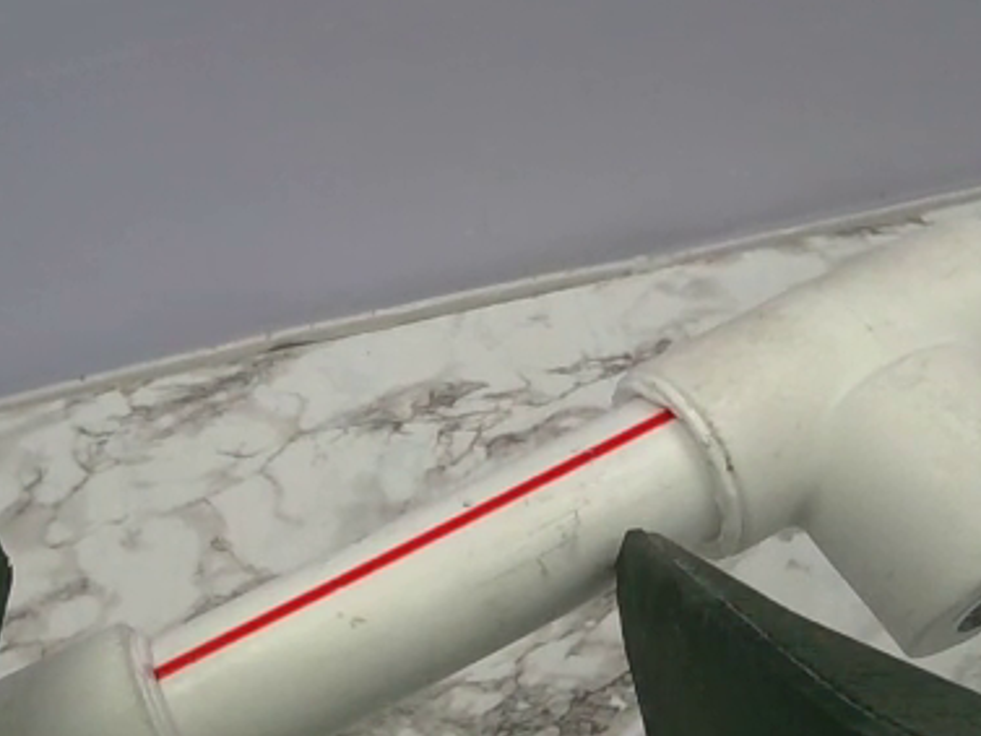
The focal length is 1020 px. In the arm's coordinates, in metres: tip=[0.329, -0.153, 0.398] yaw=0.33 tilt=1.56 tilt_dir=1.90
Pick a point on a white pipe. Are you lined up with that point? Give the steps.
White pipe: at (274, 672)
Where the gripper would land if lowered vertically: (313, 555)
Gap right in the picture ≈ -0.006 m
Gap up in the picture ≈ -0.017 m
Picture right, in the arm's axes = (cos(yaw), sin(yaw)) = (cos(0.33), sin(0.33)) = (0.946, 0.324)
Picture up, in the arm's axes = (-sin(yaw), cos(yaw)) = (-0.324, 0.946)
Move = gap right × picture right + gap up × picture up = -0.006 × (0.946, 0.324) + (-0.017) × (-0.324, 0.946) = (0.000, -0.018) m
New position = tip + move = (0.329, -0.153) + (0.000, -0.018) = (0.329, -0.171) m
Length of the move = √(0.000² + (-0.018)²) = 0.018 m
Lined up (within 0.02 m)? 0.018 < 0.02, so yes
